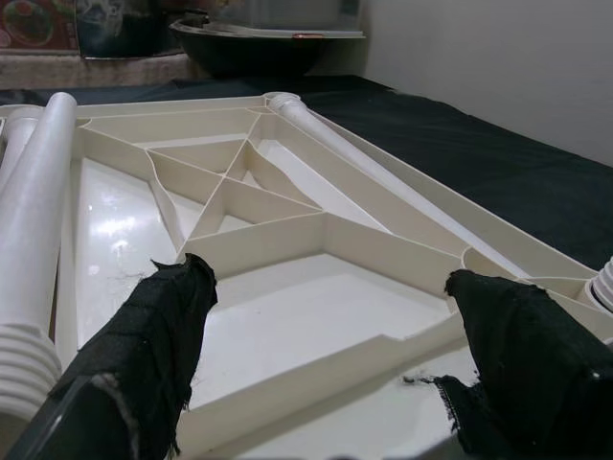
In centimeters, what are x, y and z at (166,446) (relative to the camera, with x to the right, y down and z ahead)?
(-2.7, 4.0, 7.3)

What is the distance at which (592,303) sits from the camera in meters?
0.203

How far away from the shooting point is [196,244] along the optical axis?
0.680 feet

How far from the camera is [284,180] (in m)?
0.315

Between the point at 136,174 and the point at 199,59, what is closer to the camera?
the point at 136,174

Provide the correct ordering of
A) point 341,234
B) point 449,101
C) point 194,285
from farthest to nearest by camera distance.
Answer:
1. point 449,101
2. point 341,234
3. point 194,285

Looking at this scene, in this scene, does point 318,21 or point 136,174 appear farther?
point 318,21

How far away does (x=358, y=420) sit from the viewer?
15.3cm

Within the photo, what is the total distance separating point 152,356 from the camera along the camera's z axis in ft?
0.220

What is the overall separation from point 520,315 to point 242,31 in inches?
32.70

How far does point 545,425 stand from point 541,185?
0.447m

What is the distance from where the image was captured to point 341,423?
152mm

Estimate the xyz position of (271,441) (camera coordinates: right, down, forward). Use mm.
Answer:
(-14, 77, 144)

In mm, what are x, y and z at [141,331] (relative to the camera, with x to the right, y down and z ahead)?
(-28, 16, 65)

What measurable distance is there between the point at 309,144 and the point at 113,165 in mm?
177

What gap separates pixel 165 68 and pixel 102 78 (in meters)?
0.153

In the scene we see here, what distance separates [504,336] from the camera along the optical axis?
80mm

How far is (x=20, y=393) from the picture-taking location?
0.375 feet

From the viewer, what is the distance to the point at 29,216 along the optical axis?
0.190 metres

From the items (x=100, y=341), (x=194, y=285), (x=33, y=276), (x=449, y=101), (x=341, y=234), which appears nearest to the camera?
(x=100, y=341)

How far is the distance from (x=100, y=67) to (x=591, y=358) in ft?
3.731

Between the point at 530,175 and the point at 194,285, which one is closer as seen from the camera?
the point at 194,285

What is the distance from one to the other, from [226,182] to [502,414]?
22.8cm
